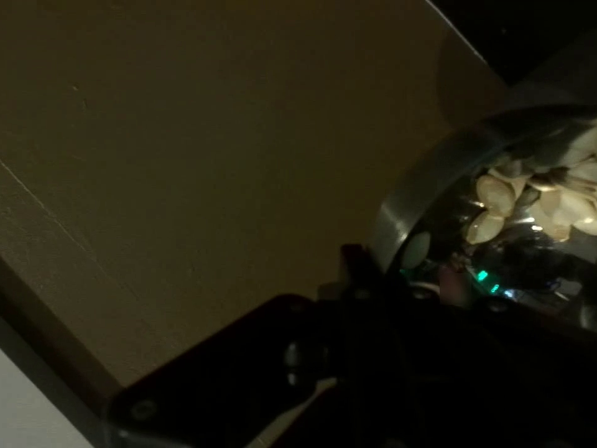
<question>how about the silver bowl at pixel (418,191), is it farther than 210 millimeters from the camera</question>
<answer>No.</answer>
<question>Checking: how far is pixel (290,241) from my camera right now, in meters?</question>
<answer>0.455 meters from the camera.</answer>
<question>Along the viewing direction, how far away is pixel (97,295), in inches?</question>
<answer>Around 17.2 inches.</answer>
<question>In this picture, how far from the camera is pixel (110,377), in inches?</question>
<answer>Looks like 17.0 inches.</answer>
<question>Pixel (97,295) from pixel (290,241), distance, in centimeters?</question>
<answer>~19.6 centimeters</answer>
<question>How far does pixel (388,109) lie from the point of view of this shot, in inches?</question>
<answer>It's roughly 18.8 inches from the lens.</answer>
